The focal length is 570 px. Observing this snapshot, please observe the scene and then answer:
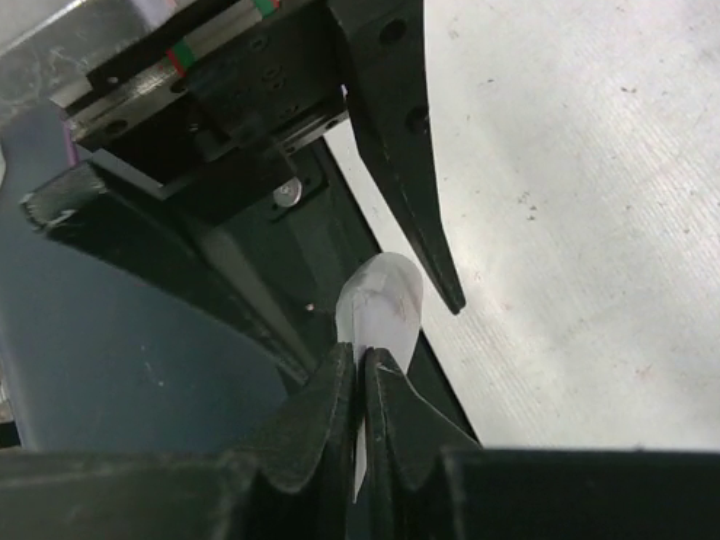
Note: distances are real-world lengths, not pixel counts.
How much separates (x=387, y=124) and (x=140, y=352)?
0.50 meters

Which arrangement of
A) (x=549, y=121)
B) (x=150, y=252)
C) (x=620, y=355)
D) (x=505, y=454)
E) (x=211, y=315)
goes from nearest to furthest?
1. (x=505, y=454)
2. (x=150, y=252)
3. (x=211, y=315)
4. (x=620, y=355)
5. (x=549, y=121)

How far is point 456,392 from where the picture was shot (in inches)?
16.98

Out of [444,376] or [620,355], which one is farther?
[444,376]

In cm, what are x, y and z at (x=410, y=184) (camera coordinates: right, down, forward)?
(1.6, -2.7, 18.2)

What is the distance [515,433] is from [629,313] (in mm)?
115

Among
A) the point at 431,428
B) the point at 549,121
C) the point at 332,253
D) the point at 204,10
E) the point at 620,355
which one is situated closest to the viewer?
the point at 431,428

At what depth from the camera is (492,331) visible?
0.42 metres

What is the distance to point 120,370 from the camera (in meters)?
0.61

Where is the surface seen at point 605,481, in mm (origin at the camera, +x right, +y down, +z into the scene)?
(14, 12, 32)

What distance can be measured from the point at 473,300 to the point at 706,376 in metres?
0.16

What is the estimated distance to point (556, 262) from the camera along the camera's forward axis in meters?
0.41

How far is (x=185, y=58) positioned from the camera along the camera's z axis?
14.2 cm

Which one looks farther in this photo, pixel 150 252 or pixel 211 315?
pixel 211 315

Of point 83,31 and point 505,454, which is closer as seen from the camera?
point 505,454

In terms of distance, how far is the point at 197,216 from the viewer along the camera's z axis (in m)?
0.21

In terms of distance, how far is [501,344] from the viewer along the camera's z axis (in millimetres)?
420

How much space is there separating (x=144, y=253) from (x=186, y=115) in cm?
4.3

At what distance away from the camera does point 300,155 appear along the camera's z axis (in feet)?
1.69

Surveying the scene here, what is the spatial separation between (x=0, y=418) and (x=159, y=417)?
0.846ft

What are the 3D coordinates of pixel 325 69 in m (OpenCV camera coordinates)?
(-0.010, -0.058, 0.168)

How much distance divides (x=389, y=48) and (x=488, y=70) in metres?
0.33

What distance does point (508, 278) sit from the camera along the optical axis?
1.384 ft
